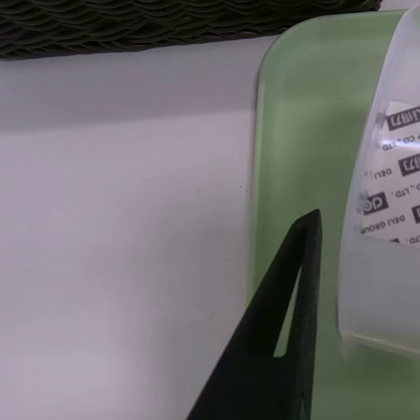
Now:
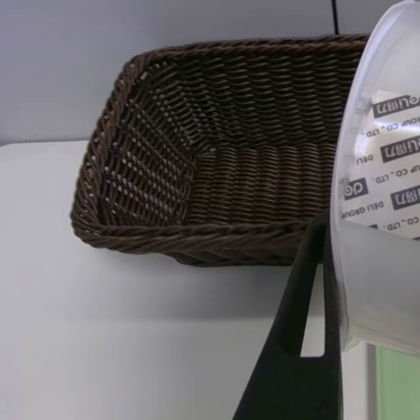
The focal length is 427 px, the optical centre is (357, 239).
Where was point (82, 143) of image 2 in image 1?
out of view
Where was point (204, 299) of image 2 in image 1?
[9, 105]
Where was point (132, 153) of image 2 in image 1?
out of view
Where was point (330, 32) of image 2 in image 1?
out of view
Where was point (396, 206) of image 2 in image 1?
moved
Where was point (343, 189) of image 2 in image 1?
moved
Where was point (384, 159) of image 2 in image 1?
moved
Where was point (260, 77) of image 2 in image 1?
out of view
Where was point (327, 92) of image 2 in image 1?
out of view
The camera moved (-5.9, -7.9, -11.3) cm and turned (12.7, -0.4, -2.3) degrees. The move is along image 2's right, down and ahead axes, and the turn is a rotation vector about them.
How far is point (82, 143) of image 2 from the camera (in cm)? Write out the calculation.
Match in image 1: out of view, so can't triangulate
Estimated depth ≈ 46.8 cm
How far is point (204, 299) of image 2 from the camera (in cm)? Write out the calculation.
Match in image 1: (9, 105)
Lens distortion: too large to triangulate
Estimated depth ≈ 35.6 cm
